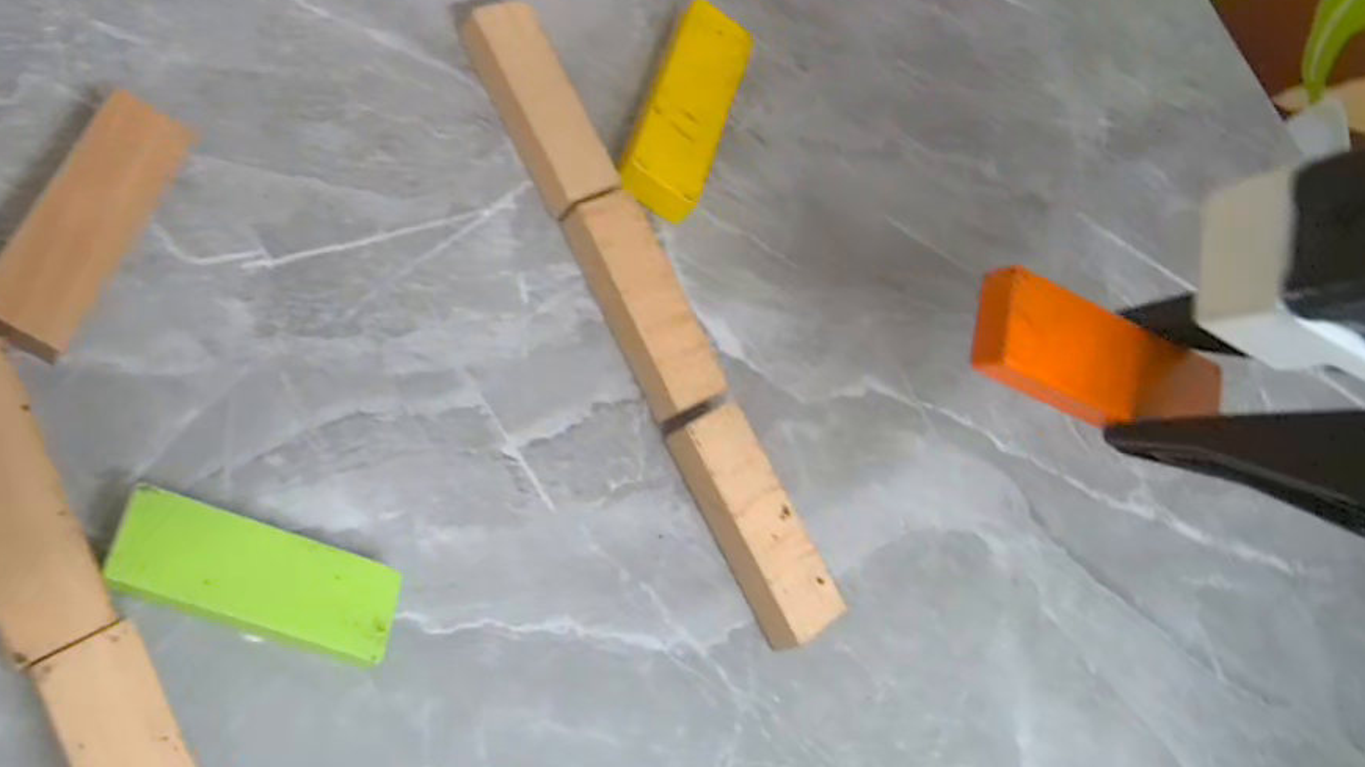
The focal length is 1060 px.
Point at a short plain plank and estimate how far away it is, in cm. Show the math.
Pixel: (83, 225)
Endpoints: (9, 342), (151, 107)
Span in the image = √((151 − 9)² + (342 − 107)²) = 275 px
True span ≈ 7.6 cm
Depth = focal length × true span ÷ span in the image = 1060 × 7.6 ÷ 275 = 29.3 cm
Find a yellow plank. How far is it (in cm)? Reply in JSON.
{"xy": [687, 105], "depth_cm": 40.6}
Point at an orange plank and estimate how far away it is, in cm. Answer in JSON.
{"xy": [1078, 366], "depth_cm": 30.5}
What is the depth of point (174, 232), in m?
0.316
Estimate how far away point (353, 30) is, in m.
0.369
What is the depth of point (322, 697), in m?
0.287
